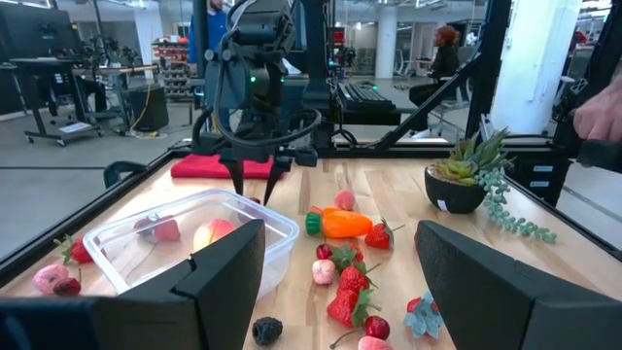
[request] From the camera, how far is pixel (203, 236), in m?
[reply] approx. 0.373 meters
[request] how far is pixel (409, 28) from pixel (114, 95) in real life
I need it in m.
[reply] approx. 4.019 meters
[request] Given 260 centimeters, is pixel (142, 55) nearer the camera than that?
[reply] no
